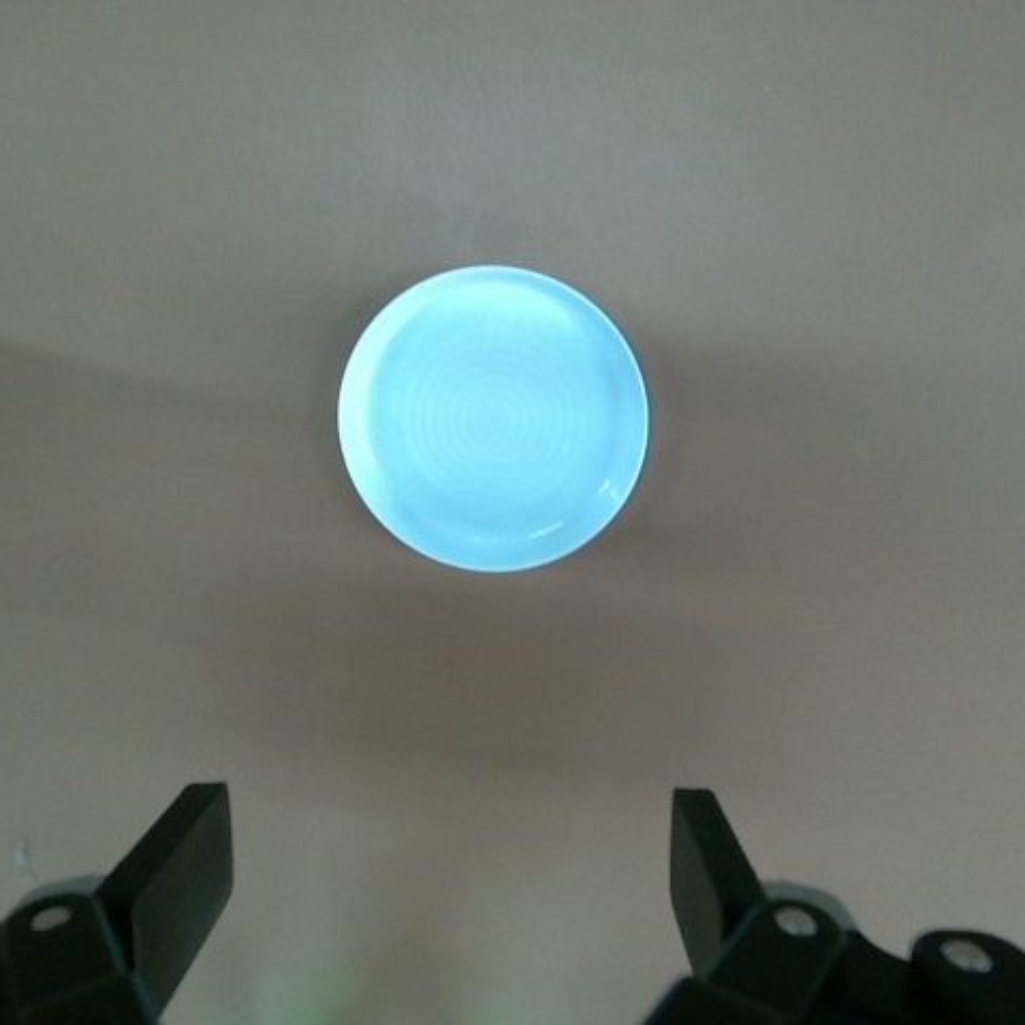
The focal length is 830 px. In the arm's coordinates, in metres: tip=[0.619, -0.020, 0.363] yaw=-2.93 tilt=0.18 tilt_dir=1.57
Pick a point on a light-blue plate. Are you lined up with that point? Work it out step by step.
Light-blue plate: at (492, 404)
Where the gripper would land: (511, 442)
Gap right in the image ≈ -0.012 m
Gap up in the image ≈ 0.024 m
Image right, in the arm's axes = (cos(yaw), sin(yaw)) = (cos(-2.93), sin(-2.93)) = (-0.978, -0.210)
Image up, in the arm's axes = (-sin(yaw), cos(yaw)) = (0.210, -0.978)
Move = gap right · image right + gap up · image up = -0.012 · (-0.978, -0.210) + 0.024 · (0.210, -0.978) = (0.017, -0.021) m
New position = tip + move = (0.619, -0.020) + (0.017, -0.021) = (0.636, -0.041) m
Distance to move = √(0.017² + (-0.021)²) = 0.027 m
Lined up (within 0.02 m)? 0.027 ≥ 0.02, so no
